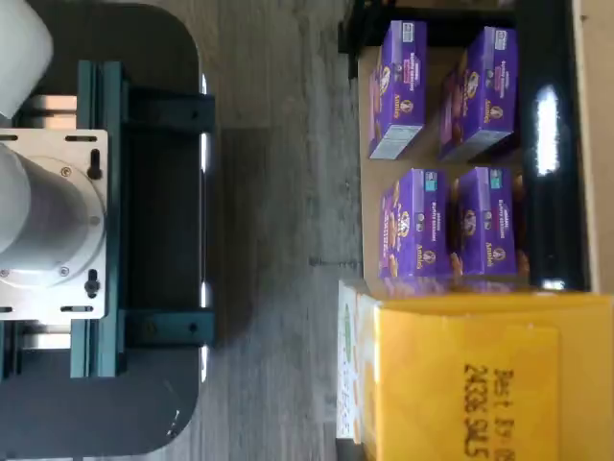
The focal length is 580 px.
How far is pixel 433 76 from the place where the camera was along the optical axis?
98.5cm

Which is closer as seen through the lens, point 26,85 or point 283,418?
point 26,85

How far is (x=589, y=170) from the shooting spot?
0.288m

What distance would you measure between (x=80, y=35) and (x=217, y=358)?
54.0 centimetres

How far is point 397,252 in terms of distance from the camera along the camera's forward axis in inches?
31.80

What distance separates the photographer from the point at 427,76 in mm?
984

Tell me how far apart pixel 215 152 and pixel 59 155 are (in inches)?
17.35

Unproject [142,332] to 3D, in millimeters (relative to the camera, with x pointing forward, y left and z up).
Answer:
(616, 183, -97)

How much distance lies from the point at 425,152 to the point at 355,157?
130 millimetres

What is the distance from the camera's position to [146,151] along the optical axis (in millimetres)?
658

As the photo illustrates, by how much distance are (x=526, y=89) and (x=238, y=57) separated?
77.0 cm

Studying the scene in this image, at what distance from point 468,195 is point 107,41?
1.618ft

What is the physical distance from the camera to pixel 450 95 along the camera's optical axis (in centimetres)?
90.5

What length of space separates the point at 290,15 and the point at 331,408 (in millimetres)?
696

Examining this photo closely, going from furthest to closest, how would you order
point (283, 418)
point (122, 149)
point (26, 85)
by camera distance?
point (283, 418), point (122, 149), point (26, 85)

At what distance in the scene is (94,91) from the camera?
0.604m

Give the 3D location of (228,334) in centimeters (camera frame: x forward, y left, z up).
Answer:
(97.9, 14.6, -15.8)

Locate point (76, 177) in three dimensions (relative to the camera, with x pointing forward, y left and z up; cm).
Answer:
(57.5, 23.6, 6.3)

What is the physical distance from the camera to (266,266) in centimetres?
99.7

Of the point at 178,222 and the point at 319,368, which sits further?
the point at 319,368

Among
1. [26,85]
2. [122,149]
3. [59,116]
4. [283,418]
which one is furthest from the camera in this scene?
[283,418]

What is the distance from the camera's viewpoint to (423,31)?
0.767 metres

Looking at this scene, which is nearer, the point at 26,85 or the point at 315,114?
the point at 26,85
